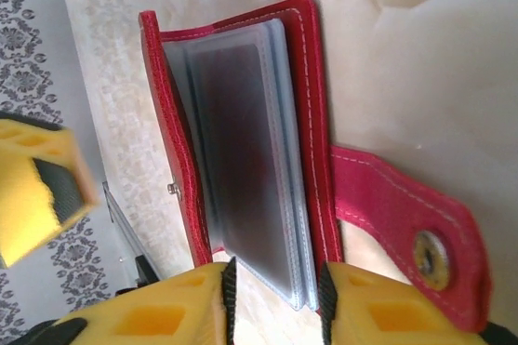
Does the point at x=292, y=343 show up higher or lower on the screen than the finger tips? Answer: lower
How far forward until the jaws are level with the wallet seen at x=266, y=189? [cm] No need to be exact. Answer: 3 cm
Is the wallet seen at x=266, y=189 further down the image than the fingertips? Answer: no
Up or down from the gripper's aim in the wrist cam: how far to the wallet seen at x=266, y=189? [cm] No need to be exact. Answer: 1 cm up
